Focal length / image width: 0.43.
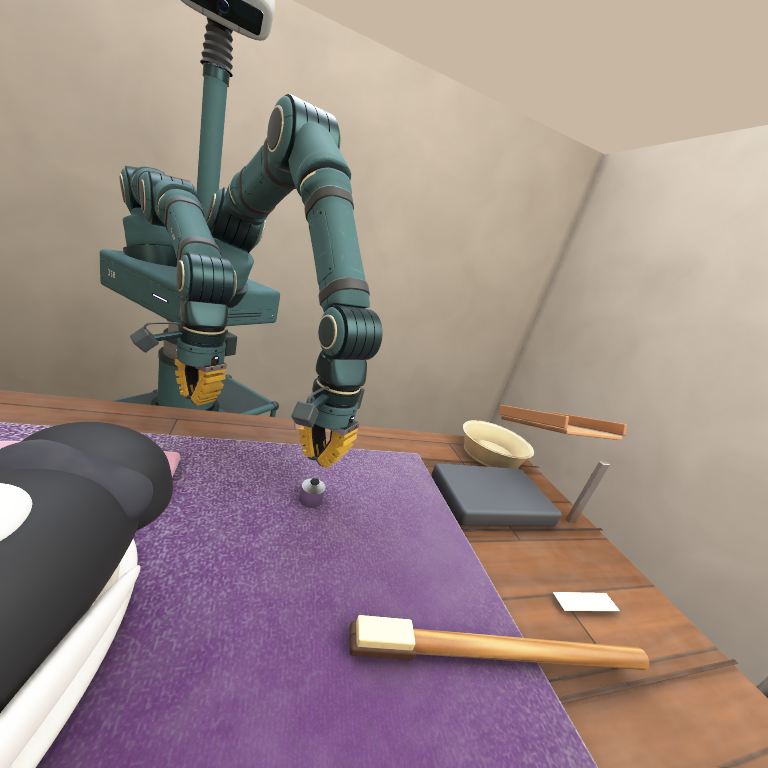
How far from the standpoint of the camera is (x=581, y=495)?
0.685 meters

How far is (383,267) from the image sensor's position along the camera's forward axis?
189.3cm

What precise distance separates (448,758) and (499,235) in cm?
212.5

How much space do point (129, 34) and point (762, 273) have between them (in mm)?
2448

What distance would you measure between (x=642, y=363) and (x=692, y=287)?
352 mm

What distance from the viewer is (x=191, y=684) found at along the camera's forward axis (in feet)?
1.002

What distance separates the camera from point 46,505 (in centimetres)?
22.8

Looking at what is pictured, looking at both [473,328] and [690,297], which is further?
[473,328]

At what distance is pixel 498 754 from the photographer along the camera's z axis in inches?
12.50

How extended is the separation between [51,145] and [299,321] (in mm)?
1152

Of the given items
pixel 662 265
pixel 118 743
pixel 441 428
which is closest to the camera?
pixel 118 743

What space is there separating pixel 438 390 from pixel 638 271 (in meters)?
1.215

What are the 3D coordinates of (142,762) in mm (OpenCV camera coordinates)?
(-176, 277, 258)

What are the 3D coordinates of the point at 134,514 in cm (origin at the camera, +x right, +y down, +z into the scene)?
(-20.2, 10.6, 28.6)

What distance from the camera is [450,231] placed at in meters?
1.904

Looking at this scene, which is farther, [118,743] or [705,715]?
[705,715]

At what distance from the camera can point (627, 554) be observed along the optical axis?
1546 millimetres

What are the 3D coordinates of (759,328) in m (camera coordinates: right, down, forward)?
(1.317, -0.195, 1.236)

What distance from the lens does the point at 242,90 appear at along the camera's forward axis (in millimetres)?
1444

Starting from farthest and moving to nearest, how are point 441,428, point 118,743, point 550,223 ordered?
1. point 441,428
2. point 550,223
3. point 118,743

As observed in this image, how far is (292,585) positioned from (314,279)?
64.41 inches

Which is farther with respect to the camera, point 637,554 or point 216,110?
point 637,554

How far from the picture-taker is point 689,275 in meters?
1.466
